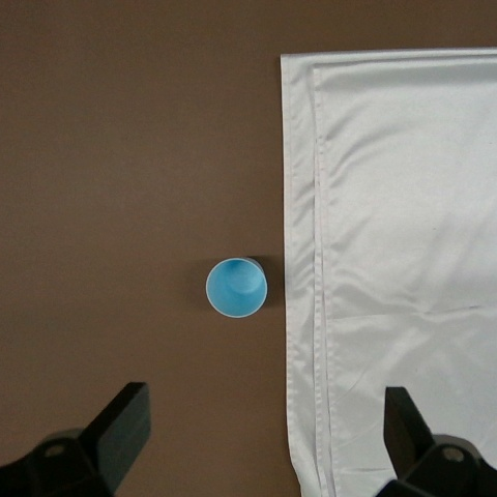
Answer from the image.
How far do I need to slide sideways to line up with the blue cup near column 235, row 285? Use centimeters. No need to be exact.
7 centimeters to the left.
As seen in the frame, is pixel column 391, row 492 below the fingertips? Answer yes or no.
Yes.
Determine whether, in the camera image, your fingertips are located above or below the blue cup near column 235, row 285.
Below.
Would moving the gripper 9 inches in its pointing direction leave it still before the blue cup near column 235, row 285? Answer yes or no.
Yes.
